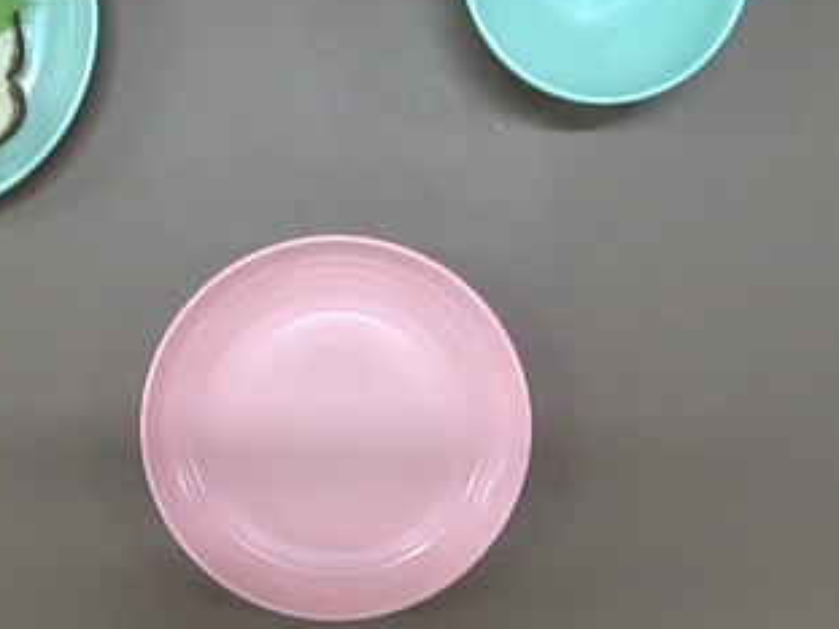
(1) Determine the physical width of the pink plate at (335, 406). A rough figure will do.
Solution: 20 cm
